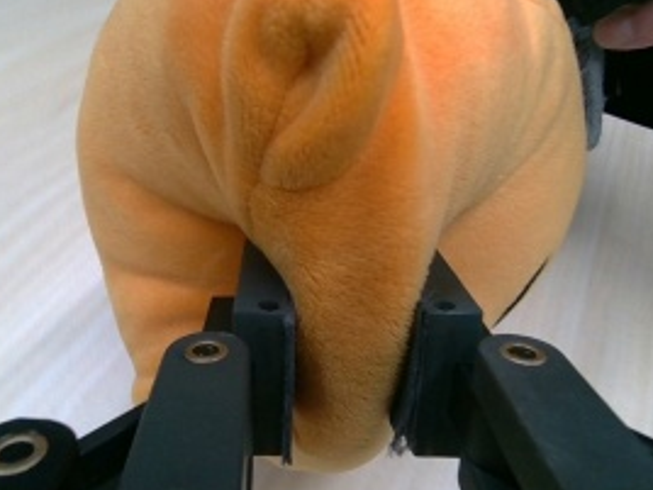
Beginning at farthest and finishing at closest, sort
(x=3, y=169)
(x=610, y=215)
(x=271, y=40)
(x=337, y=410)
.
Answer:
(x=610, y=215) > (x=3, y=169) > (x=337, y=410) > (x=271, y=40)

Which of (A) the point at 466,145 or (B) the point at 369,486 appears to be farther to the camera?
(B) the point at 369,486

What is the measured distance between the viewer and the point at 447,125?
78mm

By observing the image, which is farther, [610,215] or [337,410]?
[610,215]

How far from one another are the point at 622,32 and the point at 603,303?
0.409ft

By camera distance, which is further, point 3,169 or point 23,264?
point 3,169

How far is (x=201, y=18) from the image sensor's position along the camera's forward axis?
0.07 metres

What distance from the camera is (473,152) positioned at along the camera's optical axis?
87 millimetres

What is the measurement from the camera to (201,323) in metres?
0.12

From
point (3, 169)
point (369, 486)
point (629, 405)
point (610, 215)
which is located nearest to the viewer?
point (369, 486)

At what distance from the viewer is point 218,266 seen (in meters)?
0.10

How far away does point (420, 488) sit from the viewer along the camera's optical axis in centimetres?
19.0

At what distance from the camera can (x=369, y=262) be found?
0.260 feet

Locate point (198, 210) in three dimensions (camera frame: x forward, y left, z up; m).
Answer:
(0.096, 0.024, 0.006)

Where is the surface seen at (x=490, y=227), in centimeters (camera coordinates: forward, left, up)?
(11.0, -3.3, 0.3)

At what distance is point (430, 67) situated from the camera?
0.248ft

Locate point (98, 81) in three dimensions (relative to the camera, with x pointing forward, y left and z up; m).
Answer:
(0.089, 0.040, 0.028)

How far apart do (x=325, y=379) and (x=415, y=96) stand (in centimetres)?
4.6

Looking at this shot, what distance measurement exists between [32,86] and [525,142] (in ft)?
1.06

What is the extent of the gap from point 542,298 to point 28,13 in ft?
1.33

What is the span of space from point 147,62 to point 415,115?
0.138ft

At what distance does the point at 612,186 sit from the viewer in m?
0.33

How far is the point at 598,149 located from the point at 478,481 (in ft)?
1.11
